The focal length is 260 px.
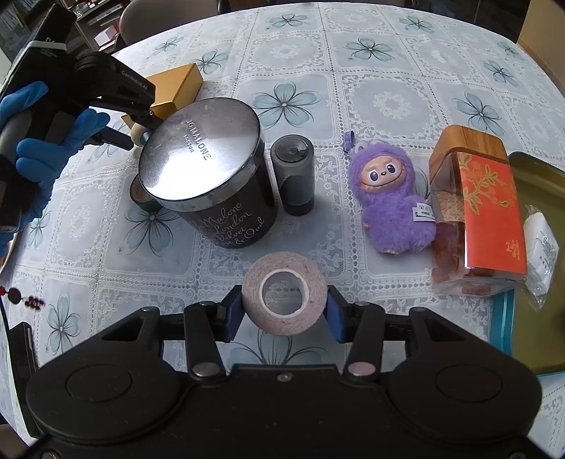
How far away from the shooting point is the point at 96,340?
59 millimetres

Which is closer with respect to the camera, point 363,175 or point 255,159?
point 255,159

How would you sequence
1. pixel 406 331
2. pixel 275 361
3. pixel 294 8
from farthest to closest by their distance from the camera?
pixel 294 8
pixel 275 361
pixel 406 331

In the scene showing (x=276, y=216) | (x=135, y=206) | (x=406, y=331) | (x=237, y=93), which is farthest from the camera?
(x=237, y=93)

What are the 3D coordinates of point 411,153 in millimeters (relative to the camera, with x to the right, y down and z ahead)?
(124, -77, 230)

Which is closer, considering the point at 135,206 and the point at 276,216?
the point at 276,216

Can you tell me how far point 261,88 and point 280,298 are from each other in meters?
0.249

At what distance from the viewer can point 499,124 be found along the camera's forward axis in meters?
0.234

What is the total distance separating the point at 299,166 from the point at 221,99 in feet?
0.228

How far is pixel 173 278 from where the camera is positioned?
0.705 ft

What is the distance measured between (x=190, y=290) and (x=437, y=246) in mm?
202

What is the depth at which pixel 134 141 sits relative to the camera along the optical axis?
0.256 m

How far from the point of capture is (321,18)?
1.190 feet

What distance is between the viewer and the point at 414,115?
0.249 metres

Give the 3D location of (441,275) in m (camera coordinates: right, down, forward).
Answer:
(0.111, 0.031, 0.164)

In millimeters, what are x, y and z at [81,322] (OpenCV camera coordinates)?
(-219, 97, 210)

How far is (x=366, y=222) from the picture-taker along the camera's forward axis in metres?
0.195

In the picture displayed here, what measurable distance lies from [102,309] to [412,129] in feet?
1.218

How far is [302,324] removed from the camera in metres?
0.123

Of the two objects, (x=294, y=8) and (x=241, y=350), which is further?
(x=294, y=8)

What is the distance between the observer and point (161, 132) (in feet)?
0.503

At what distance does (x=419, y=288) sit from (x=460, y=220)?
0.220 ft

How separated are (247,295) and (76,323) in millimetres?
235
